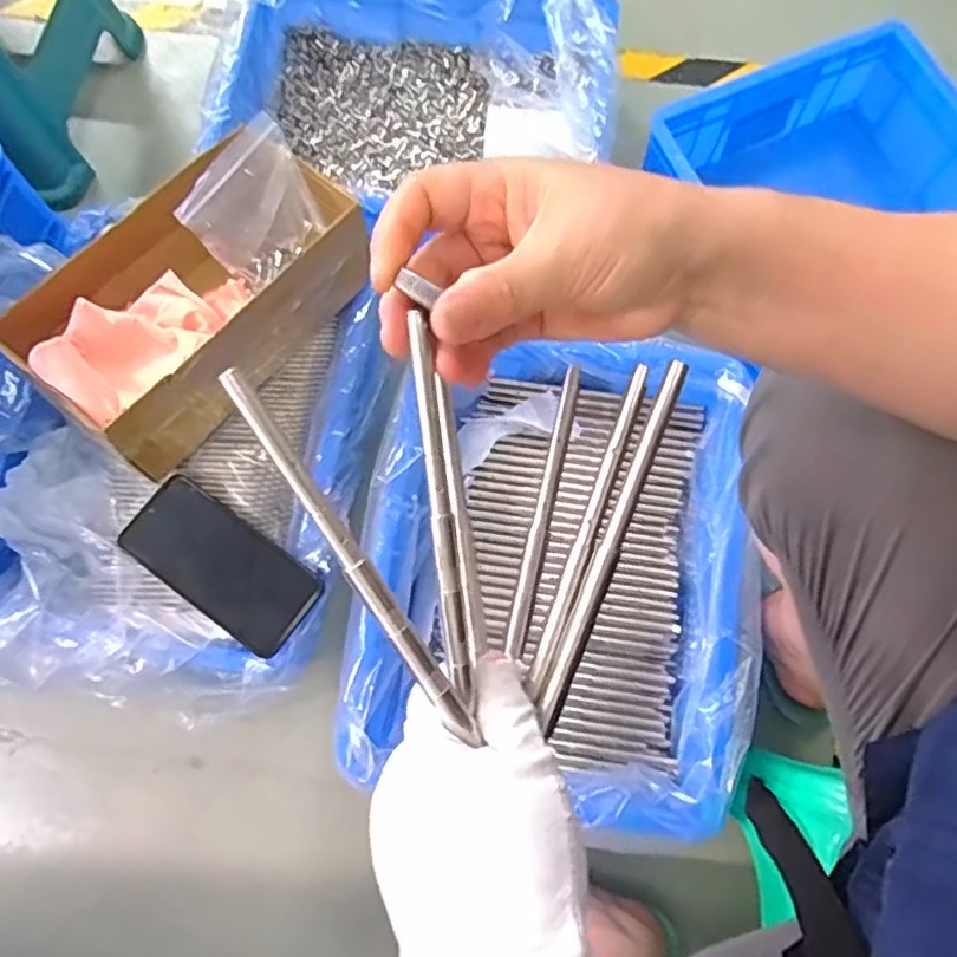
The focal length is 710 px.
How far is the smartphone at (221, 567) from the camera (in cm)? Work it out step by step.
Edge pixels: (142, 507), (298, 625)
Actual span parallel to the image plane ≈ 16.1 cm
Span in the image = √((298 - 142)² + (625 - 507)²) = 196 px
Distance = focal length × actual span / span in the image = 710 × 16.1 / 196 = 58.3 cm
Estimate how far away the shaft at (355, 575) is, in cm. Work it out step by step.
Edge pixels: (225, 371), (476, 746)
Actual span parallel to the image plane ≈ 14.8 cm
Span in the image = √((476 - 225)² + (746 - 371)²) = 451 px
Distance = focal length × actual span / span in the image = 710 × 14.8 / 451 = 23.3 cm
